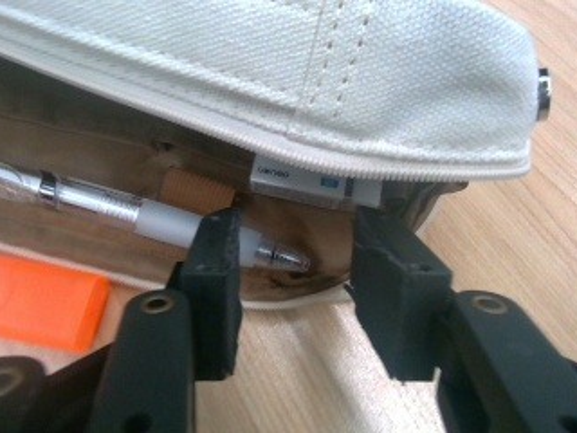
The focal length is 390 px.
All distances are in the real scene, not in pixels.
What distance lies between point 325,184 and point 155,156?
64 millimetres

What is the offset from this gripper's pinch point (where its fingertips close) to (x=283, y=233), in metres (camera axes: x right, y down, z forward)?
(-0.003, -0.001, 0.022)

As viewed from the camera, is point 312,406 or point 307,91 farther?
point 312,406

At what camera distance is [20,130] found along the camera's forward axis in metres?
0.145

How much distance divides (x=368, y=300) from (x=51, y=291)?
0.094 metres

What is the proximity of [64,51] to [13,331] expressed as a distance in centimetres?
8.3

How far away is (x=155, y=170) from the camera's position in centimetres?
14.1

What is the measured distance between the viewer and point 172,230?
123mm

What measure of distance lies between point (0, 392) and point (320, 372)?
9.4 cm

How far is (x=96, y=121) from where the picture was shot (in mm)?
147

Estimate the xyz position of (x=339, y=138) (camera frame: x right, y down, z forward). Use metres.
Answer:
(0.010, -0.016, 0.082)

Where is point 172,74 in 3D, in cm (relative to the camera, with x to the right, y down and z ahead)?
(-2.5, -3.0, 8.1)

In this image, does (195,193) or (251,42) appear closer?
(251,42)

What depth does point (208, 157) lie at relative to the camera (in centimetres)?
14.1

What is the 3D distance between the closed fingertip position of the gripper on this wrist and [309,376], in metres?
0.047

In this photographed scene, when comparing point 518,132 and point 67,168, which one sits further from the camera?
point 67,168

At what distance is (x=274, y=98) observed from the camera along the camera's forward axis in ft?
0.257

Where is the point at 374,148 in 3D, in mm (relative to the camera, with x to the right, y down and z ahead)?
(18, -14, 82)

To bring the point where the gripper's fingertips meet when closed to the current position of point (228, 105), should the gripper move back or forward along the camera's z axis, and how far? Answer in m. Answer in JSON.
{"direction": "back", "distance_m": 0.030}

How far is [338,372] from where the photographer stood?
4.98 inches

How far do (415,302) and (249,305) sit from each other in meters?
0.067

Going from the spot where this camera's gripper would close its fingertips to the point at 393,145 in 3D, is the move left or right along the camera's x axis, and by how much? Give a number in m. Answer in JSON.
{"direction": "right", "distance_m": 0.020}

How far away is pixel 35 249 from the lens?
0.417 feet

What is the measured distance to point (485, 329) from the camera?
0.063 m
